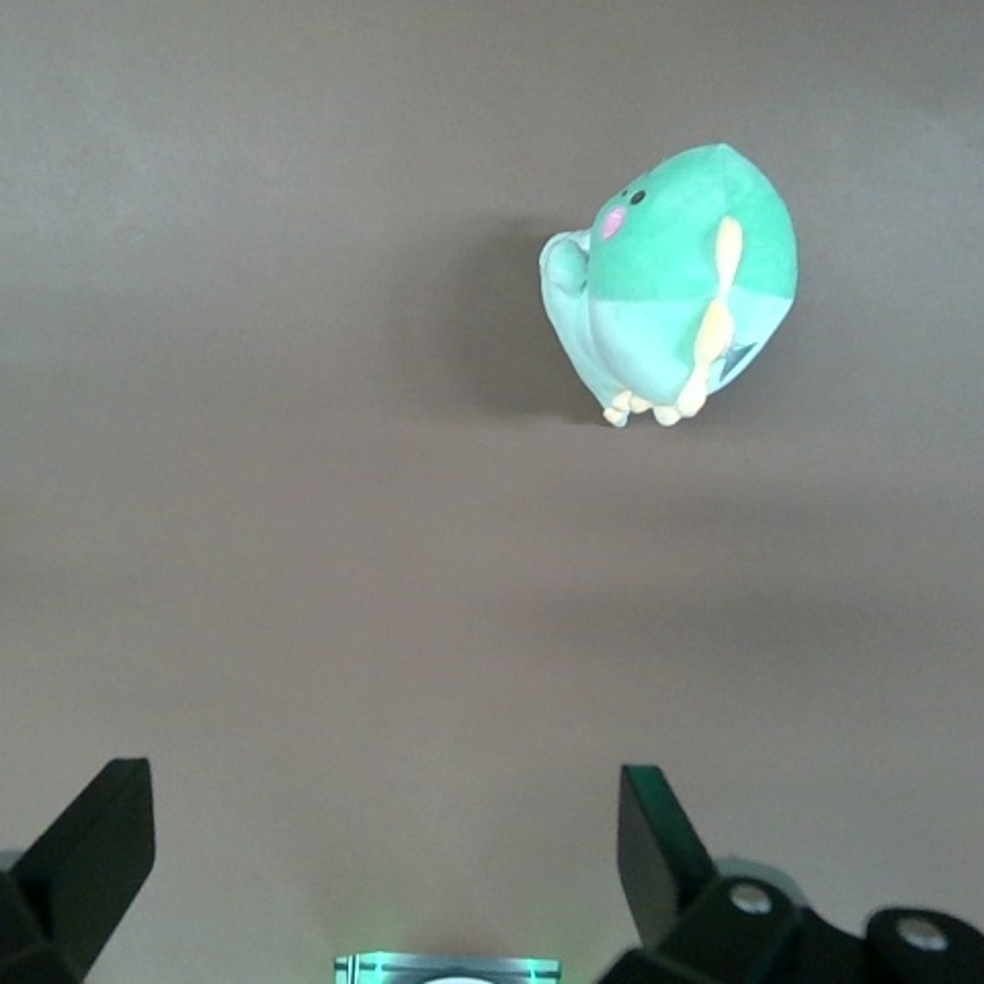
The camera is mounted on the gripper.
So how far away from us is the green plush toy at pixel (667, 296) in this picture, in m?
Approximately 0.379 m

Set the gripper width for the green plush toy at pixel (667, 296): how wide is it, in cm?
Approximately 10.8 cm

